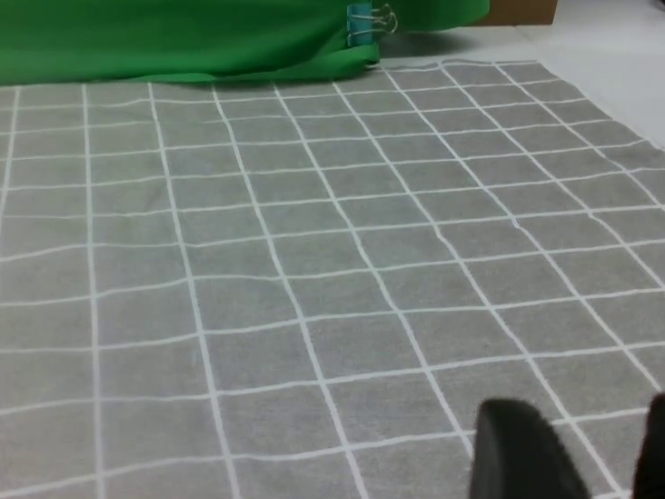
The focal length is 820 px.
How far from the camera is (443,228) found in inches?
16.85

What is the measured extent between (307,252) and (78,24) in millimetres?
276

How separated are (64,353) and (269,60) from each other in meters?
0.315

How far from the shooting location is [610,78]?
608 millimetres

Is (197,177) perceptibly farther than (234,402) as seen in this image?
Yes

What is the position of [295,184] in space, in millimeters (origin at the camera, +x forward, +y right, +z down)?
(464, -21, -36)

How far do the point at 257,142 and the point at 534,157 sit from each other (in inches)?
6.60

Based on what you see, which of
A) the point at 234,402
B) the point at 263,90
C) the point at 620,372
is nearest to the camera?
the point at 234,402

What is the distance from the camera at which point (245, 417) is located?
310 millimetres

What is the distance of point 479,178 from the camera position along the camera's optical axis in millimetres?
475

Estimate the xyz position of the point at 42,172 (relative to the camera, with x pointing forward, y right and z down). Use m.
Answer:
(0.468, -0.167, -0.045)

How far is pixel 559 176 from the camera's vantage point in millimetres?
480

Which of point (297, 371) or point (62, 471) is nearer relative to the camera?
point (62, 471)

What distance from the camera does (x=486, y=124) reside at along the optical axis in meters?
0.535

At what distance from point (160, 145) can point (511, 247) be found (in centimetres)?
22.0

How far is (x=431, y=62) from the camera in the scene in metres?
0.623

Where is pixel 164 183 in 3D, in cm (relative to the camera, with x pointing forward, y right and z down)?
(46.2, -9.5, -3.8)

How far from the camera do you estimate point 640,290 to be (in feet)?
1.277

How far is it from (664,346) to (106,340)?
23.4cm

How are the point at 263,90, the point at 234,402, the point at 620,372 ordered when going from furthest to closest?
the point at 263,90 → the point at 620,372 → the point at 234,402

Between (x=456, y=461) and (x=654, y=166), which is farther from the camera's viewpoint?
(x=654, y=166)

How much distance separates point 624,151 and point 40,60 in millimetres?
393

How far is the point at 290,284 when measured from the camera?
15.08 inches
